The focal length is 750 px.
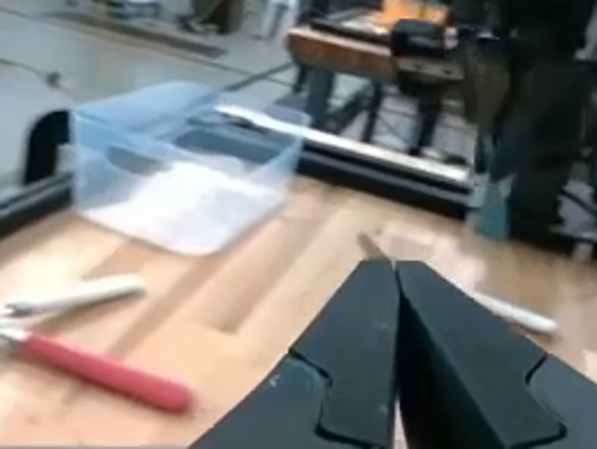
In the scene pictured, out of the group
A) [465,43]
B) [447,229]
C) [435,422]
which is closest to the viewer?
[435,422]

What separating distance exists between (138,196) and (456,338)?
50.9cm

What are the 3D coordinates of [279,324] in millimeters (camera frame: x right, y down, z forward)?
(-12, 65, 504)

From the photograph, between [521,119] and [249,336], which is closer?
[521,119]

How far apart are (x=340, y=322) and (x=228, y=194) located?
18.96 inches

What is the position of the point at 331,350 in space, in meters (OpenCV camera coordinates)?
(0.003, 0.012, 0.076)

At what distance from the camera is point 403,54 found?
0.478 meters

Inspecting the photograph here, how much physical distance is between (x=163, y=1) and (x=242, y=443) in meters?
5.871

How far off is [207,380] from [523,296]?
0.297m

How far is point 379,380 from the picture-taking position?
0.070 m

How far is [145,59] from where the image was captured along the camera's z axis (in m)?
4.765

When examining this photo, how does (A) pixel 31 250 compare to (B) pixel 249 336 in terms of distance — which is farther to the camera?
(A) pixel 31 250

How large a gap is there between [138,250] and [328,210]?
0.212m

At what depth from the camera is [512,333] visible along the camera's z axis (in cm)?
8.0

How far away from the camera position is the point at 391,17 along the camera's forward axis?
224.0cm

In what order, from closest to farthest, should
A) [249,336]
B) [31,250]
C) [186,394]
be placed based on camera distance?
1. [186,394]
2. [249,336]
3. [31,250]

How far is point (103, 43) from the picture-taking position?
502.1 centimetres

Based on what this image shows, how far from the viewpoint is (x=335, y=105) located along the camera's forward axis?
6.652 ft

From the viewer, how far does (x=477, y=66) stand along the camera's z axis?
0.435 metres

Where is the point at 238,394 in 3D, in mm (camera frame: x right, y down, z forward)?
(-33, 93, 426)

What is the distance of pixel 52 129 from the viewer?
0.672 meters

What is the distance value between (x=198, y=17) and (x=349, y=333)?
18.779ft

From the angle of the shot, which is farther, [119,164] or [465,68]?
[119,164]
